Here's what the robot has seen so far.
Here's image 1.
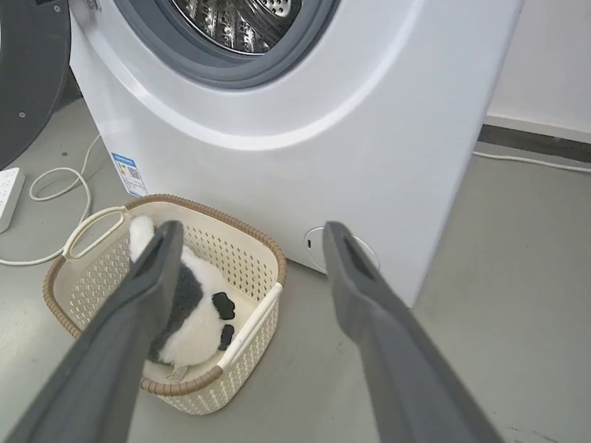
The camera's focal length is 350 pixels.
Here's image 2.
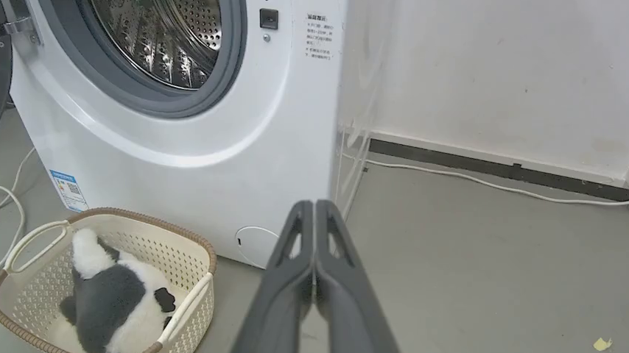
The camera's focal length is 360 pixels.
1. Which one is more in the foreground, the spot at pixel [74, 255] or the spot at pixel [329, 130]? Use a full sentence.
Between the spot at pixel [74, 255] and the spot at pixel [329, 130], the one more in the foreground is the spot at pixel [329, 130].
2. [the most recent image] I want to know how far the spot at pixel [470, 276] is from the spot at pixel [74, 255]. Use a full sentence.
Going straight from the spot at pixel [470, 276] to the spot at pixel [74, 255] covers 73.8cm.
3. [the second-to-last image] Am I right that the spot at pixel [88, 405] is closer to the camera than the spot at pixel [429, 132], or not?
yes
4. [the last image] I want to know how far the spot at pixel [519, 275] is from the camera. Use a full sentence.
From the lens, the spot at pixel [519, 275] is about 74.8cm away.
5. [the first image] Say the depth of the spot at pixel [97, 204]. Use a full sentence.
Relative to the camera, the spot at pixel [97, 204] sits at a depth of 76.9cm.
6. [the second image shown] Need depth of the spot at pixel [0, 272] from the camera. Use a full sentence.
In camera coordinates, the spot at pixel [0, 272] has a depth of 50.7cm.
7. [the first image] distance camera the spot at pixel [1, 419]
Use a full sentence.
The distance between the camera and the spot at pixel [1, 419] comes out to 44.4cm.
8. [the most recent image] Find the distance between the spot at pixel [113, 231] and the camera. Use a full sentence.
The spot at pixel [113, 231] sits 64.3cm from the camera.
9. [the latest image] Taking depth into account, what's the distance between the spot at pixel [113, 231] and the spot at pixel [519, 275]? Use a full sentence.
Taking depth into account, the spot at pixel [113, 231] and the spot at pixel [519, 275] are 80.3cm apart.
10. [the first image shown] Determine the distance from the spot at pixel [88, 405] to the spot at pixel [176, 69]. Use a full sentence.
Between the spot at pixel [88, 405] and the spot at pixel [176, 69], the distance is 49.4cm.
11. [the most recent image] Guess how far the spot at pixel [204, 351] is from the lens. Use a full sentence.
The spot at pixel [204, 351] appears at a camera distance of 58.9cm.
